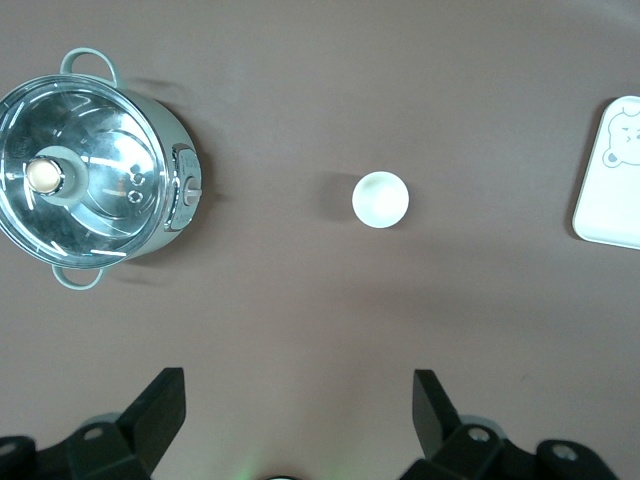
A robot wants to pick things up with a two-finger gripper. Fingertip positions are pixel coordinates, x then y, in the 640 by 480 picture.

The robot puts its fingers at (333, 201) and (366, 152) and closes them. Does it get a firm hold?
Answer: No

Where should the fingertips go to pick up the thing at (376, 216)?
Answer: [[364, 226], [391, 170]]

